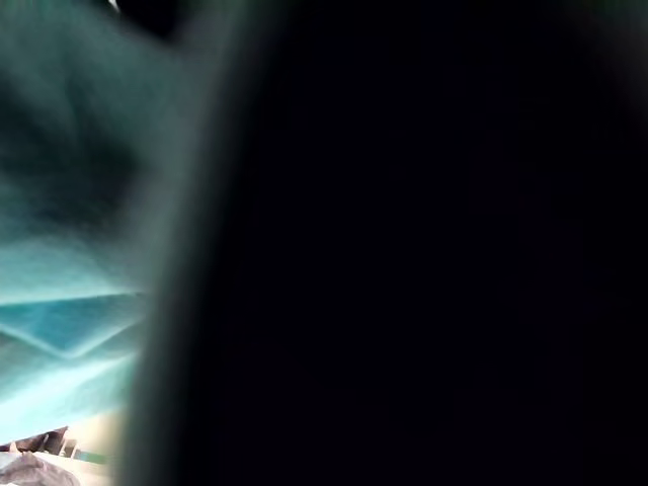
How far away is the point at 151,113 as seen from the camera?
65 mm

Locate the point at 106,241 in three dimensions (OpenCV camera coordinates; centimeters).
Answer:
(-4.4, -0.3, 6.0)

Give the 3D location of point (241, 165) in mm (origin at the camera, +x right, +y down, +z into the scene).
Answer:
(-19, -19, 66)

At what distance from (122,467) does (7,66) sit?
8.3 cm

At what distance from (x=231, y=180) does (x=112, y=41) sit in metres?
0.049

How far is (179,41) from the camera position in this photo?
7.0 cm

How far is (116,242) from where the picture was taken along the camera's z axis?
0.200ft

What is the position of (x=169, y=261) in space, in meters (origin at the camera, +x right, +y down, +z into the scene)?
(-0.033, 0.001, 0.063)

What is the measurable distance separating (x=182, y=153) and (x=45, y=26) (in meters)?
0.049

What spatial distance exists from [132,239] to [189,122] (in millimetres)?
27

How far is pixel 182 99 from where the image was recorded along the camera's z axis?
0.217 ft

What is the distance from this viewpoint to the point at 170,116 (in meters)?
0.065

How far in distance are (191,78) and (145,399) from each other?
0.068 metres

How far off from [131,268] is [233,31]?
2.23 inches

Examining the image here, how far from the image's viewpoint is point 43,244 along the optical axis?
5.4 centimetres

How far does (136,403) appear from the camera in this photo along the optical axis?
6.2 cm

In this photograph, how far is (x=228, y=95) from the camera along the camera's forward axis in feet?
0.219

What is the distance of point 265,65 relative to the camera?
0.228 feet
